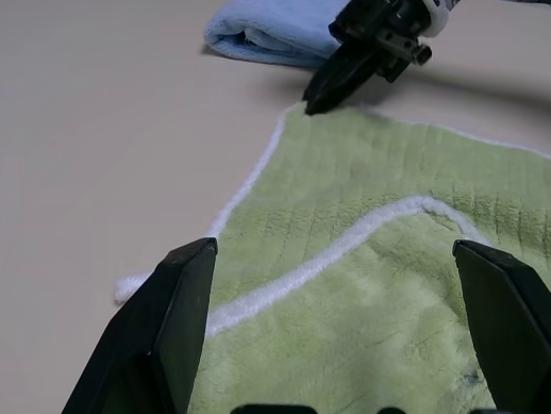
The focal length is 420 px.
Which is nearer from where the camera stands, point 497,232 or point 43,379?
point 43,379

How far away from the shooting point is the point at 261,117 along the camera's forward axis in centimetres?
35.7

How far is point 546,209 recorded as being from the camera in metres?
0.265

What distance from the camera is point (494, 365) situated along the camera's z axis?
0.299ft

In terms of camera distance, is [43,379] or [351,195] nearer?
[43,379]

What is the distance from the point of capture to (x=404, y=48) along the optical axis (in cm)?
32.2

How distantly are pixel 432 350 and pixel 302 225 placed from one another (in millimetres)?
99

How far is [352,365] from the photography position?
0.622 feet

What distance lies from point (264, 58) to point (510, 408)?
0.415 m

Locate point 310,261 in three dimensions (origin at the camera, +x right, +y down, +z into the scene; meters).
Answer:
(0.019, 0.030, 0.230)

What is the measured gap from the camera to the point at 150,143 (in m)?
0.324

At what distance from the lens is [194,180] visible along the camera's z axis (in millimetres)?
290

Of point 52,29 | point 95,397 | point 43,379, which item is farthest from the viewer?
point 52,29

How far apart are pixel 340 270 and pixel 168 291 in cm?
15.2

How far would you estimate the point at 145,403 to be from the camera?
0.079 m

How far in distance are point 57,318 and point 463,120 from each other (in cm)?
33.8

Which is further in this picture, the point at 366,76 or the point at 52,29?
the point at 52,29

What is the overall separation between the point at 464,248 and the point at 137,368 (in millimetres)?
87

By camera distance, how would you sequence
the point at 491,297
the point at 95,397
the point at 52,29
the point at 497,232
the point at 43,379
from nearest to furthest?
the point at 95,397, the point at 491,297, the point at 43,379, the point at 497,232, the point at 52,29

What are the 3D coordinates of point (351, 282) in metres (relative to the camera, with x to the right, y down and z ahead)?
(0.041, 0.041, 0.224)

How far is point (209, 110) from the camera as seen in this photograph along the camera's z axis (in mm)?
363

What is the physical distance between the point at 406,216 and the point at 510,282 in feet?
0.589

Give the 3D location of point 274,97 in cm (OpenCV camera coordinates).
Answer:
(0.0, -10.0, 38.4)
